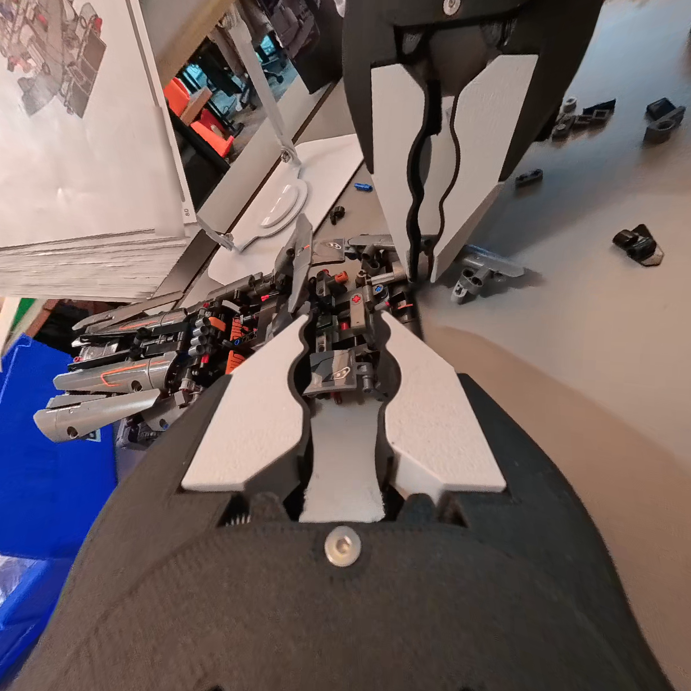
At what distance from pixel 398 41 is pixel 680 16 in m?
0.220

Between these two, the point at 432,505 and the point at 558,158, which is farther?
the point at 558,158

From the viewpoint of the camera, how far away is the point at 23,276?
7.46 inches

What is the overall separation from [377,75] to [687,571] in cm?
21.9

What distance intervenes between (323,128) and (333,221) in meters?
0.210

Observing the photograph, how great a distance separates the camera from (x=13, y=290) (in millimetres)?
192

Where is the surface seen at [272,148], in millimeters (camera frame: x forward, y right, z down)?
(466, -117, -317)

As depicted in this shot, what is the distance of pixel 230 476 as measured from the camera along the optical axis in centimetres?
6.4

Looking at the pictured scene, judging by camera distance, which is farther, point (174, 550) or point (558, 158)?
point (558, 158)

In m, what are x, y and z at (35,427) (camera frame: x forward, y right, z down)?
(0.275, -0.294, 0.078)

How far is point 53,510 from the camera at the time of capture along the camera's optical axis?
0.764 feet

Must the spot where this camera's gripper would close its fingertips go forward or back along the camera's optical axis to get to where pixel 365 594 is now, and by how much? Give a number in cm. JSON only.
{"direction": "back", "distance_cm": 10.8}

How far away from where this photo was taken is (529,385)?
0.144m

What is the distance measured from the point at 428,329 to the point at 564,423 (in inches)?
3.37

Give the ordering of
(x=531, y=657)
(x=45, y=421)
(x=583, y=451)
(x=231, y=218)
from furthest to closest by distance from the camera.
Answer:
(x=231, y=218) → (x=45, y=421) → (x=583, y=451) → (x=531, y=657)

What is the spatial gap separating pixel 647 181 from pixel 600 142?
44mm

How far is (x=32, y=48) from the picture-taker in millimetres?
152

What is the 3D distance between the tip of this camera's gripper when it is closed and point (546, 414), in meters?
0.107

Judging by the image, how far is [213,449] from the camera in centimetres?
7.0

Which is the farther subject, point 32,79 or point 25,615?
point 25,615

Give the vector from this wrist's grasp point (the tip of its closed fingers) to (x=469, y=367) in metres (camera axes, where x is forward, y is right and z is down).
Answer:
(0.012, 0.069, 0.028)

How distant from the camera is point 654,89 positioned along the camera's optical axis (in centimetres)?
17.4

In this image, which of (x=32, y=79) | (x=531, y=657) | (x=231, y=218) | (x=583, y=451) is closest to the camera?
(x=531, y=657)

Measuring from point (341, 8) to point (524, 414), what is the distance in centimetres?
54.2

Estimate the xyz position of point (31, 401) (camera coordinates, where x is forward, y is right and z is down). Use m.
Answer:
(0.293, -0.317, 0.057)

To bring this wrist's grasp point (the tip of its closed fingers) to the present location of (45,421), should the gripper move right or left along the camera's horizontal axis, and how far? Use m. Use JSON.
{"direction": "left", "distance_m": 0.220}

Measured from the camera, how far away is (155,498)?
6.0 cm
